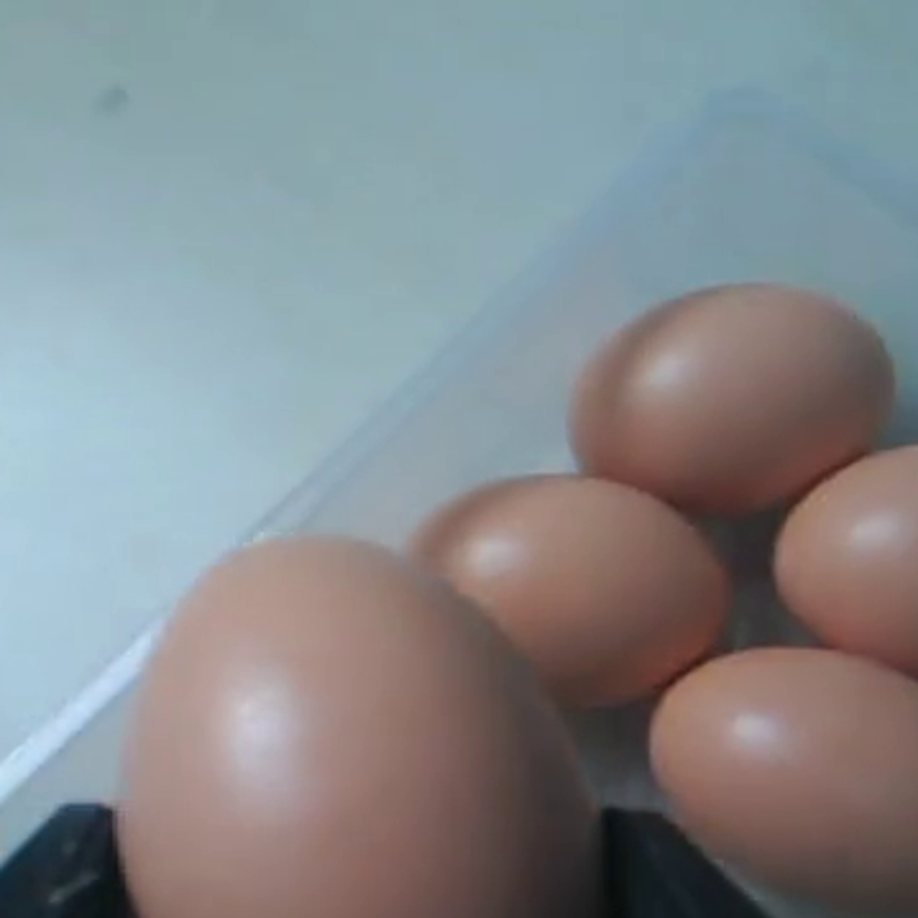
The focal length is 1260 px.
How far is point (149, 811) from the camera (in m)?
0.105
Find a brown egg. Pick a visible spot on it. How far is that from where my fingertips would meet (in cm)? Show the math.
Where the fingertips would meet: at (366, 896), depth ≈ 12.0 cm
Brown egg: at (361, 832), depth ≈ 9.6 cm
Ahead = object depth - fingertip depth = 9.6 - 12.0 = -2.4 cm
Right of the fingertips ≈ 0.0 cm
Down from the fingertips ≈ -1.1 cm
Distance = sqrt(ahead^2 + right^2 + down^2) = sqrt((-2.4)^2 + 0.0^2 + (-1.1)^2) = 2.6 cm
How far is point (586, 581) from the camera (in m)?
0.211
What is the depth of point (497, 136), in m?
0.306
